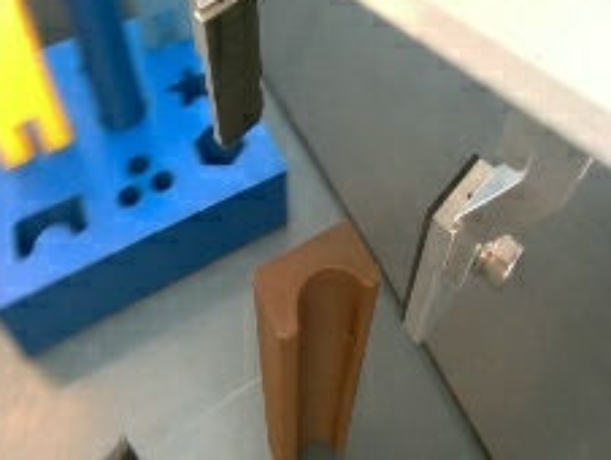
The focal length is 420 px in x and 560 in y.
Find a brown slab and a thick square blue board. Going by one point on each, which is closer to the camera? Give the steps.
Brown slab: at (314, 301), depth: about 18.8 cm
Thick square blue board: at (68, 280), depth: about 30.0 cm
Depths: 18.8 < 30.0
Closer to the camera: brown slab
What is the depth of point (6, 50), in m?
0.30
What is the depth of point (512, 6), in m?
0.08
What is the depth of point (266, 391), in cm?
23.1
